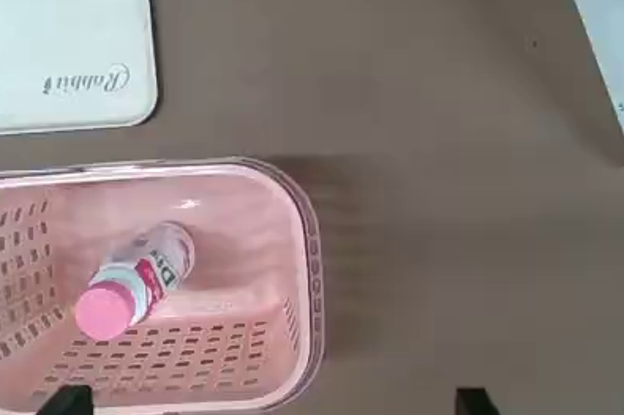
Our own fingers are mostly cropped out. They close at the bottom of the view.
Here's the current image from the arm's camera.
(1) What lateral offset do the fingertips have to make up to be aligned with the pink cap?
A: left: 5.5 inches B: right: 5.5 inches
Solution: A
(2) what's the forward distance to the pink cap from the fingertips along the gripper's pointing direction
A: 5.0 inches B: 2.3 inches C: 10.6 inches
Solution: C
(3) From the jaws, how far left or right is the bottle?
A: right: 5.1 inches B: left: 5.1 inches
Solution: B
